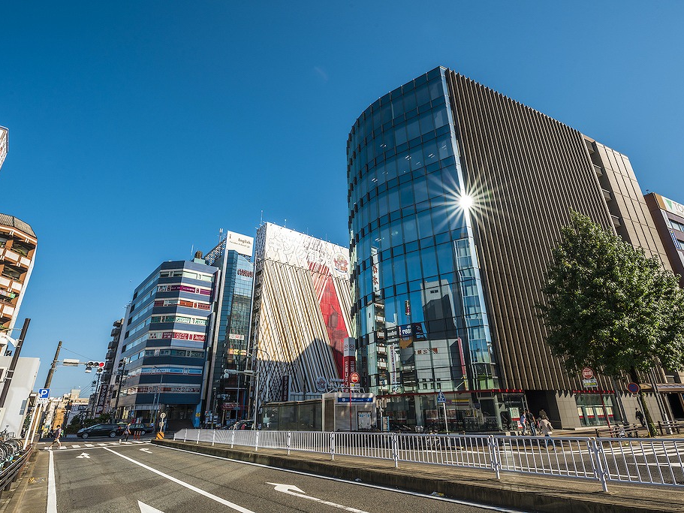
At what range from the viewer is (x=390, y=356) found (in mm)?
30401

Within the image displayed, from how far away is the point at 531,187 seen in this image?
119 ft

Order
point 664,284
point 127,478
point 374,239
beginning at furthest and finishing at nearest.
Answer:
1. point 374,239
2. point 664,284
3. point 127,478

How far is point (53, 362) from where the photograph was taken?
22871 millimetres

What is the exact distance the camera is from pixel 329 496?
8.04 meters

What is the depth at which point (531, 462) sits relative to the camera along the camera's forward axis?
36.3 feet

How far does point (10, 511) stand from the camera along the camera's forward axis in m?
8.04

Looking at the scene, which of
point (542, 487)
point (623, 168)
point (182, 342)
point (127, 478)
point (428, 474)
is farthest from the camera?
point (182, 342)

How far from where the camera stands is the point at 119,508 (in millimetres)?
7749

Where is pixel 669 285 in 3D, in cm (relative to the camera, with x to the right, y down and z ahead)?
(1775, 154, 1936)

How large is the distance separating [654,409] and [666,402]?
2.46 meters

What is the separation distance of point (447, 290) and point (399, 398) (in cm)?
958

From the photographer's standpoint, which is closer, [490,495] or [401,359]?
[490,495]

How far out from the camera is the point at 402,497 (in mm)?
7732

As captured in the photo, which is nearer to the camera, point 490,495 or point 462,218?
point 490,495

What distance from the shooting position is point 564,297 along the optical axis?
20143mm

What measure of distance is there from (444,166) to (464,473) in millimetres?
28024

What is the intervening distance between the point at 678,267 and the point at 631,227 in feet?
27.8

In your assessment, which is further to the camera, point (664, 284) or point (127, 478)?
point (664, 284)

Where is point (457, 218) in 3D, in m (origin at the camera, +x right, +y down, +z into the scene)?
(9.85, -3.27, 30.57)

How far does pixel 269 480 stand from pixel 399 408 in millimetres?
20368

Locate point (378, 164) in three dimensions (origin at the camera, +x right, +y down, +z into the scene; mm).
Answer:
(3835, -9510, 37335)

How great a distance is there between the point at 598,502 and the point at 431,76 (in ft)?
127
